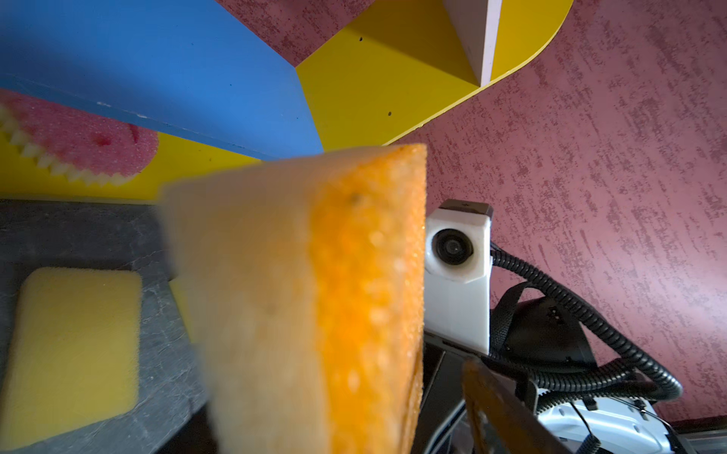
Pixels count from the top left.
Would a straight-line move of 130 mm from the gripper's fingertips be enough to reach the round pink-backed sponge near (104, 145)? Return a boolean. False
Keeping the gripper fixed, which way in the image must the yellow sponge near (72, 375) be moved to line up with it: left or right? Right
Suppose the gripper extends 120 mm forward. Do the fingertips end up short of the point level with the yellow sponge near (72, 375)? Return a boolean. False
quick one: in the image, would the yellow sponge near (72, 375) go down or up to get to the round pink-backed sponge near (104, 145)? Up
